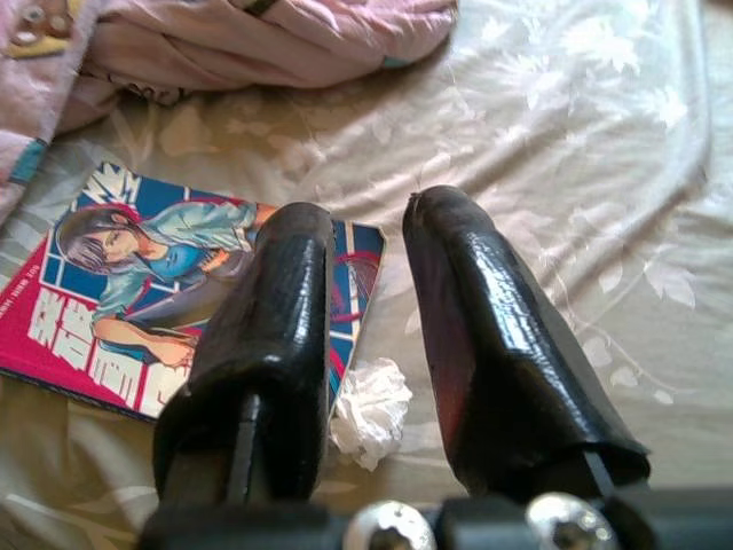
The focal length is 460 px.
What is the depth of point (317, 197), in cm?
34.5
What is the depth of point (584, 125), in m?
0.42
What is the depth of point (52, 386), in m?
0.25
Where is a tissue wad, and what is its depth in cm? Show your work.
Position in the image: (367, 414)
Edge pixels: (354, 462), (388, 359)
Span in the image = sqrt((388 - 354)**2 + (462 - 359)**2) = 108 px
Physical span ~ 6.0 cm
Distance from the camera = focal length * physical span / span in the image = 460 * 6.0 / 108 = 25.6 cm
